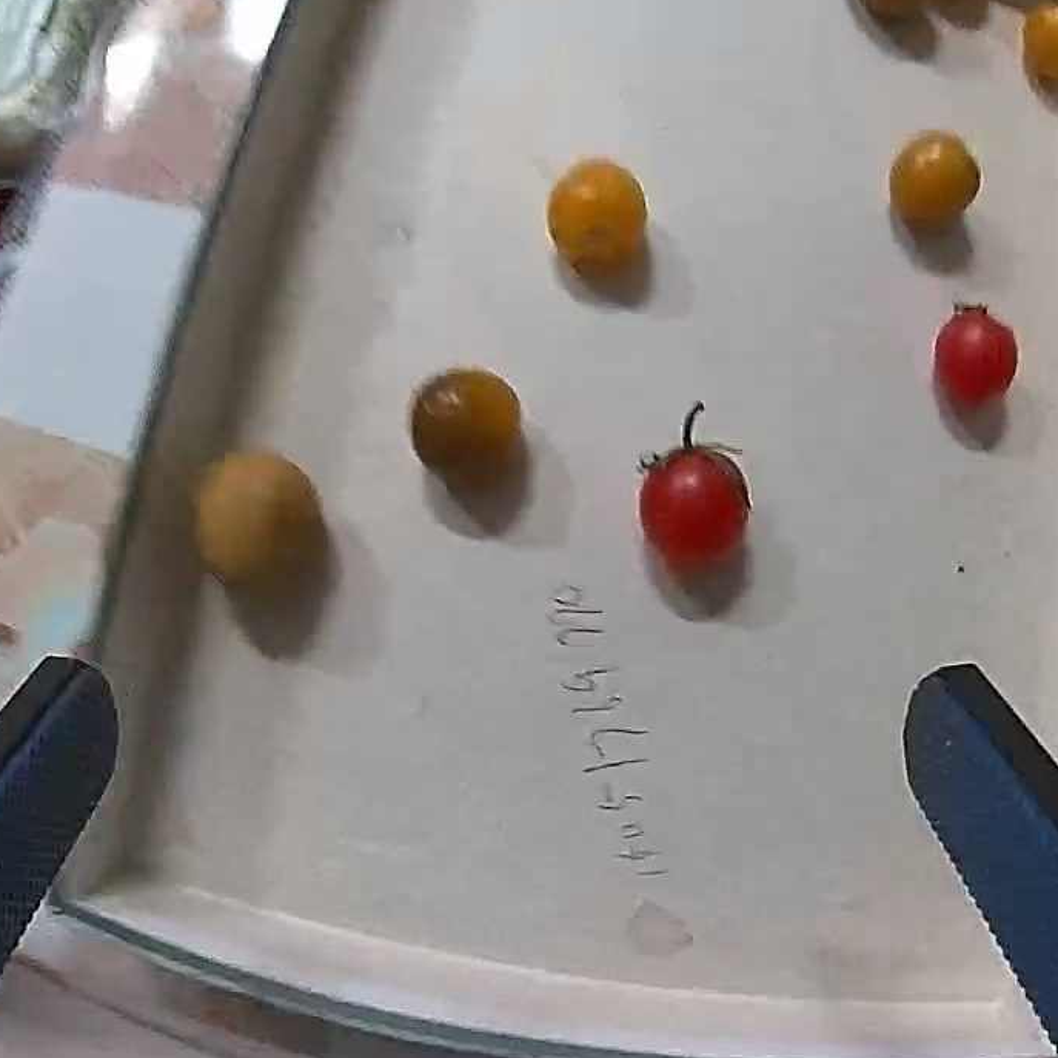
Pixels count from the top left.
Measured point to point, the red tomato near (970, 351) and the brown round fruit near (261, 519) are 15.3 cm apart.
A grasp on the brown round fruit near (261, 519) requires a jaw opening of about 2.5 cm.
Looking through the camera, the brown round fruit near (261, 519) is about 17.8 cm away.
